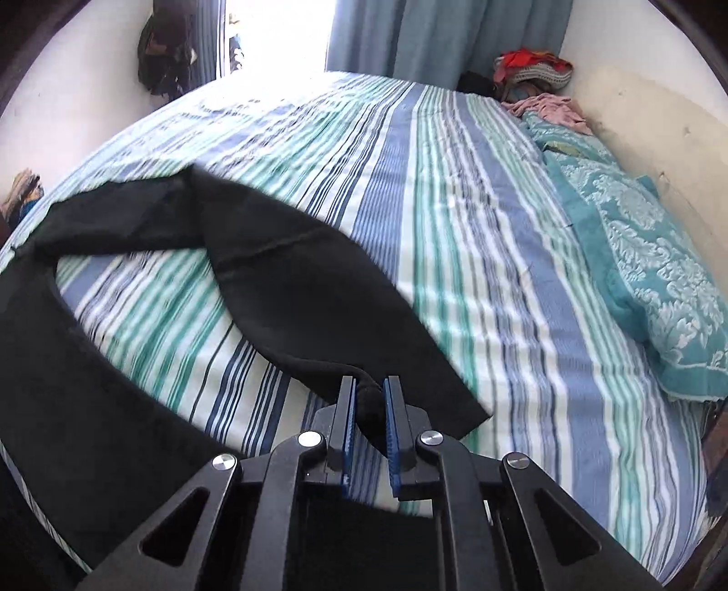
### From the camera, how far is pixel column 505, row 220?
320 millimetres

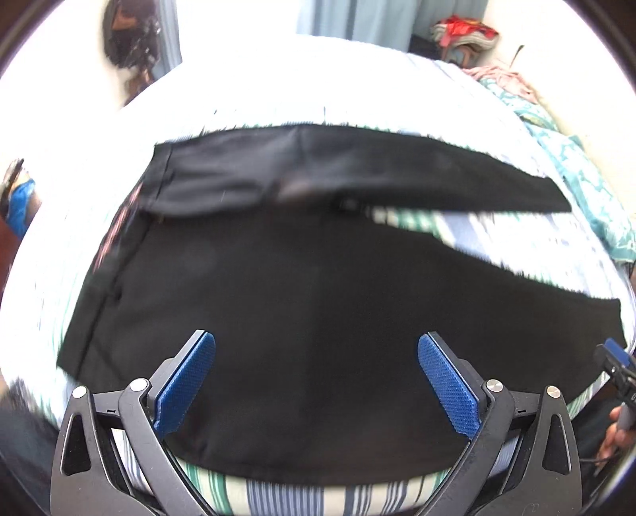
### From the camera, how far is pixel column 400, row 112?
437 millimetres

